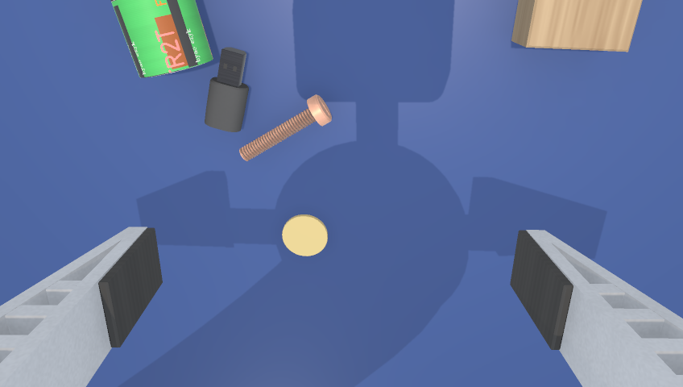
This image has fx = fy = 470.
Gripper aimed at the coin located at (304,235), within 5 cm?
Yes.
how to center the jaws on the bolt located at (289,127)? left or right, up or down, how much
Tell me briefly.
1.8 cm left and 2.2 cm up in the tool frame.
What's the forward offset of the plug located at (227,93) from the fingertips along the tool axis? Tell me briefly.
5.9 cm or so.
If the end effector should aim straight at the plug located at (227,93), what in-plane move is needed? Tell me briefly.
4.0 cm left and 3.5 cm up.
